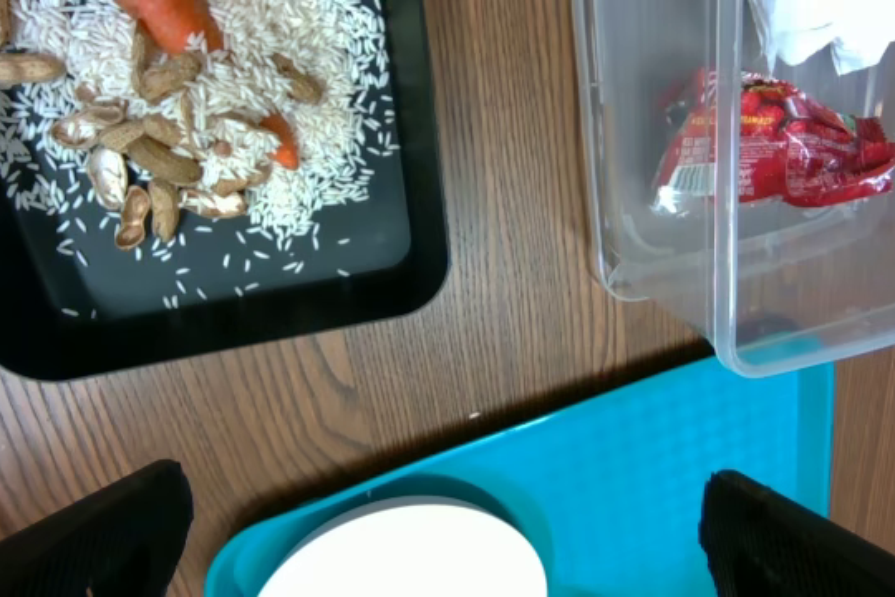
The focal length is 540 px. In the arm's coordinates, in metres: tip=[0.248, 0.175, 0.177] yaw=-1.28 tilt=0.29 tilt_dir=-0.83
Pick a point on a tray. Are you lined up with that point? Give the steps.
Tray: at (17, 282)
Going straight down, the gripper lands at: (350, 249)
Offset right in the image ≈ -0.141 m
Offset up in the image ≈ -0.006 m
Image right, in the arm's axes = (cos(yaw), sin(yaw)) = (cos(-1.28), sin(-1.28)) = (0.287, -0.958)
Image up, in the arm's axes = (-sin(yaw), cos(yaw)) = (0.958, 0.287)
Move = offset right * image right + offset up * image up = -0.141 * (0.287, -0.958) + (-0.006) * (0.958, 0.287) = (-0.046, 0.133) m
New position = tip + move = (0.248, 0.175) + (-0.046, 0.133) = (0.202, 0.308) m
Distance to move = sqrt((-0.046)^2 + 0.133^2) = 0.141 m
Lined up (within 0.02 m)? 0.141 >= 0.02, so no
